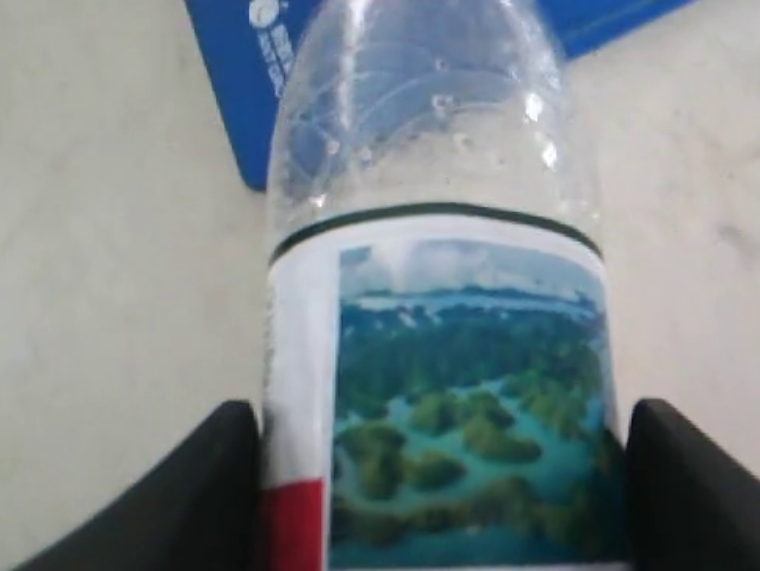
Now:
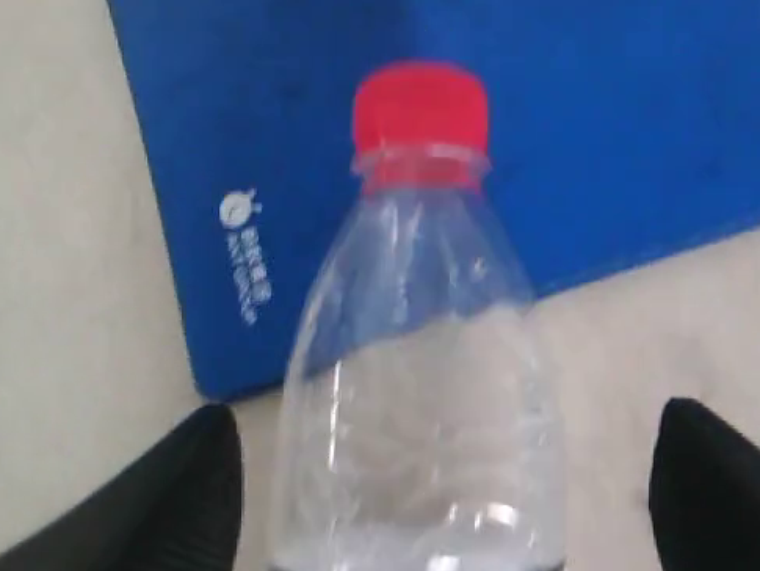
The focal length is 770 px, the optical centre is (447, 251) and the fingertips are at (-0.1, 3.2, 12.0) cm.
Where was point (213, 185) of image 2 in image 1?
out of view
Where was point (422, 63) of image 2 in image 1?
out of view
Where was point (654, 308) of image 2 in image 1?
[728, 31]
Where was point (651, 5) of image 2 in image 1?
out of view
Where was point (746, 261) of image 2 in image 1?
out of view
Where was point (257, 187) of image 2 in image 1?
out of view
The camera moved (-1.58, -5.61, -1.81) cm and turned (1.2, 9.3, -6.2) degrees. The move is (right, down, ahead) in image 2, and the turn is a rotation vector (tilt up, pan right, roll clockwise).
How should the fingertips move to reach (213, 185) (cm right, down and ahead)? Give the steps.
Match in image 1: out of view, so can't triangulate
Depth ≈ 22.1 cm
Right of the camera = (x − centre x) × depth / focal length = (213 − 447) × 22.1 / 770 = -6.7 cm
Down from the camera = (y − centre y) × depth / focal length = (185 − 251) × 22.1 / 770 = -1.9 cm
From the fingertips = (right, down, depth) − fingertips = (-6.7, -1.9, 22.1) − (-0.1, 3.2, 12.0) = (-6.6, -5.1, 10.1) cm
Between the fingers? no
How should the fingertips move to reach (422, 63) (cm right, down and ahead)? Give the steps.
Match in image 1: out of view, so can't triangulate
Depth ≈ 21.5 cm
Right of the camera = (x − centre x) × depth / focal length = (422 − 447) × 21.5 / 770 = -0.7 cm
Down from the camera = (y − centre y) × depth / focal length = (63 − 251) × 21.5 / 770 = -5.2 cm
From the fingertips = (right, down, depth) − fingertips = (-0.7, -5.2, 21.5) − (-0.1, 3.2, 12.0) = (-0.6, -8.4, 9.5) cm
Between the fingers? no
